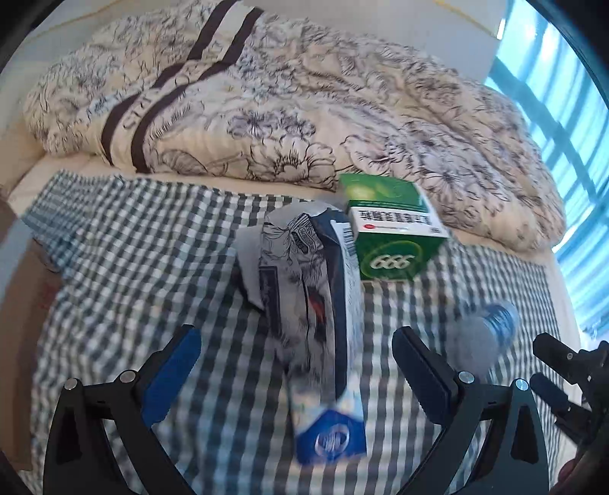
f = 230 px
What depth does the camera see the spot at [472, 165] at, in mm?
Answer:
280 mm
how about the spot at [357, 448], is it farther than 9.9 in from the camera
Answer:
no
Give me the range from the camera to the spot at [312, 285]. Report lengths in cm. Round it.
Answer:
12 cm
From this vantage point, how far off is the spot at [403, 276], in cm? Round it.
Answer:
22 cm
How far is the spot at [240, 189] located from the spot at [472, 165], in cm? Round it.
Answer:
37 cm
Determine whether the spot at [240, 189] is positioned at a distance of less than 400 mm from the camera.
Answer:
yes
